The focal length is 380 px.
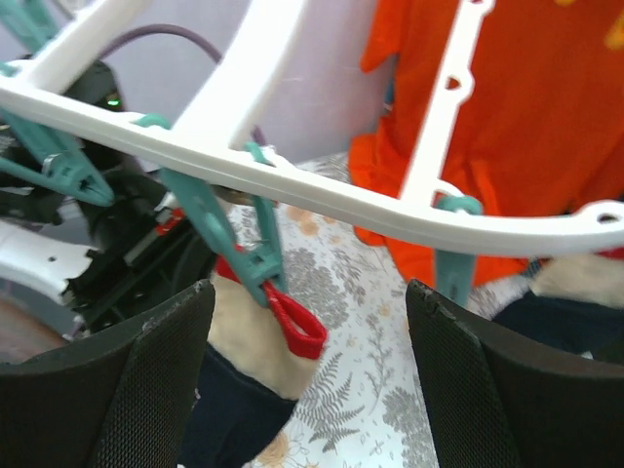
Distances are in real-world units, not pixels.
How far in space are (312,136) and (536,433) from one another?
0.738 m

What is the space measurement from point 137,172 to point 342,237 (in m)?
0.385

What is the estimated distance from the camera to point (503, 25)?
1.395 feet

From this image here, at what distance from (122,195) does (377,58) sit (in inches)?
18.44

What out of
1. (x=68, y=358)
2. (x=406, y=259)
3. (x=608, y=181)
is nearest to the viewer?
(x=68, y=358)

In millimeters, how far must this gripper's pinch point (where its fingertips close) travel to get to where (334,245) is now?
469

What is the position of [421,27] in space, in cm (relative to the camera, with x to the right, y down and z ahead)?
(15.1, -29.1, 52.4)

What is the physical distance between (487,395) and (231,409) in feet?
0.494

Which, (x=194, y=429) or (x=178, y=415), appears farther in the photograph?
(x=194, y=429)

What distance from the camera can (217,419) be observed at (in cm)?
20.0

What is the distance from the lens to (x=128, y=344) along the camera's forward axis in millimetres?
84

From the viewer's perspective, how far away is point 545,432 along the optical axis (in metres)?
0.061

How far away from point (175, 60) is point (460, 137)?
1.501 feet

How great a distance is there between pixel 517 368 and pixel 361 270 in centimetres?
51.6

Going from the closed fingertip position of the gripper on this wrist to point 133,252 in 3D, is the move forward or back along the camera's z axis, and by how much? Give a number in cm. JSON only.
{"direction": "forward", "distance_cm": 8.7}

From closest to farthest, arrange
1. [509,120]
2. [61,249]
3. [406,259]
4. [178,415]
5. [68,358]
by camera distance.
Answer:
[68,358] → [178,415] → [61,249] → [509,120] → [406,259]

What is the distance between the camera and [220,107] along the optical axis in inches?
5.58

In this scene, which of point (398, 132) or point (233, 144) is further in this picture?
point (398, 132)

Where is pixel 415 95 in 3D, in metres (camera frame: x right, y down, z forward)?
(0.163, -0.226, 0.601)

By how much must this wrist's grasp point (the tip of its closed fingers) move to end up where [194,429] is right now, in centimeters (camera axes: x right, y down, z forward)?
(-6.2, 8.4, 5.5)

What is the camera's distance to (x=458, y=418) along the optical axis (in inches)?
3.75

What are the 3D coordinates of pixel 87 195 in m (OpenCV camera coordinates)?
(-0.145, -0.028, 0.244)

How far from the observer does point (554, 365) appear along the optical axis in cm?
7.0

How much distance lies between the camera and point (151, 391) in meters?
0.093

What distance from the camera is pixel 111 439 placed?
0.075m

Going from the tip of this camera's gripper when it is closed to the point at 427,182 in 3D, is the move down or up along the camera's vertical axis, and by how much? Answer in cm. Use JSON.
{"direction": "up", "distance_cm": 3.8}
